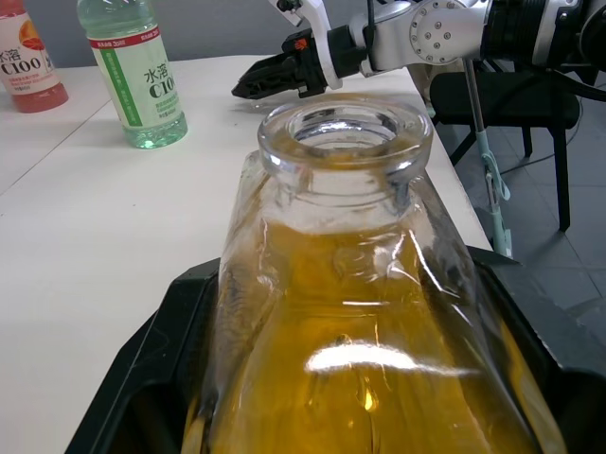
point x=257, y=108 depth from viewpoint	42.9 centimeters
point x=244, y=115 observed depth	41.5 centimeters
viewer distance to point x=172, y=349	6.1 centimeters
